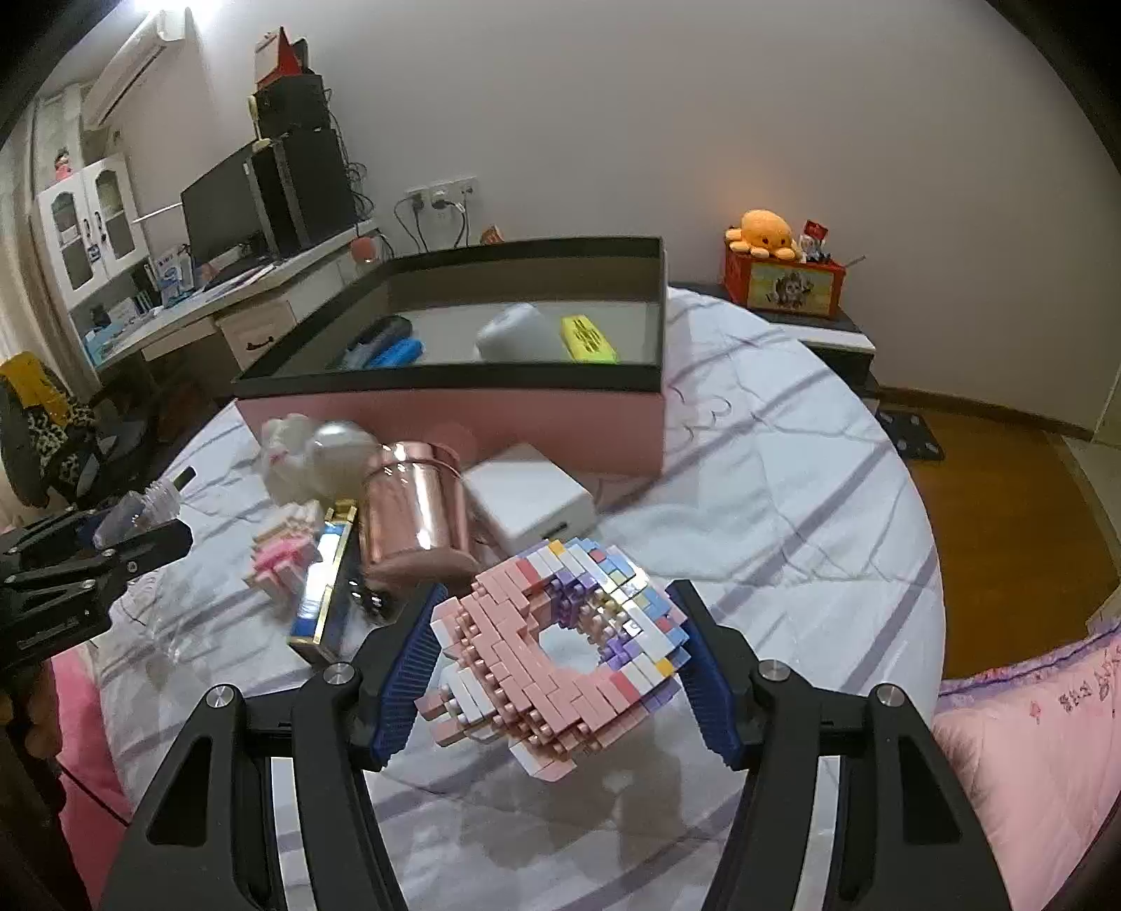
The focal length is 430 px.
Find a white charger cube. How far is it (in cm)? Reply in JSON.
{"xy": [523, 497], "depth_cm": 17.2}
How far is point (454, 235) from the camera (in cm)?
117.0
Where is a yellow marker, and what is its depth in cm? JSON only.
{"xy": [586, 343], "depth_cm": 26.6}
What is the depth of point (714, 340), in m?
0.285
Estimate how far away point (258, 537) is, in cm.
16.6
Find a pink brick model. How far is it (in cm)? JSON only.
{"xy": [499, 687], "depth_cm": 8.0}
